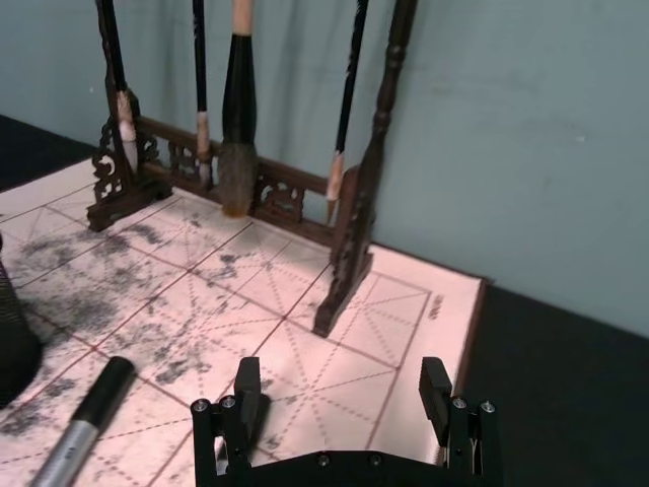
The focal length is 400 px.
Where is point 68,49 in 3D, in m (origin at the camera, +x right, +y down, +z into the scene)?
(-0.315, -0.242, 0.491)

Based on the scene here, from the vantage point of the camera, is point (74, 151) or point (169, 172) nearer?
point (169, 172)

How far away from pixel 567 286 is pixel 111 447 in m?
0.40

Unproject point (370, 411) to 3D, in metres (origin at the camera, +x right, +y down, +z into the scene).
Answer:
(0.033, 0.113, 0.269)

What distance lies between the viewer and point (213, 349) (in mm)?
297

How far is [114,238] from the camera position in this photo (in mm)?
391

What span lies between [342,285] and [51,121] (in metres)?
0.52

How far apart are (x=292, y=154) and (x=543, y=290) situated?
0.29 metres

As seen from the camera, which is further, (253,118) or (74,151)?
(74,151)

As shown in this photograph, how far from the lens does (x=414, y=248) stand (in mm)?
430

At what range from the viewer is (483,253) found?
1.324 feet

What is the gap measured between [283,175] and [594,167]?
0.26 meters

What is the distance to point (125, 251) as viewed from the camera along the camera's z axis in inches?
14.84

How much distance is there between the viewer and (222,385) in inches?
10.83

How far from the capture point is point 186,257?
37.9 centimetres

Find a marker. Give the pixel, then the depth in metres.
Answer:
(86, 420), 0.230 metres

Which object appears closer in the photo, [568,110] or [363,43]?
[568,110]

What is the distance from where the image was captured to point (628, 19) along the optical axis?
27.8 cm
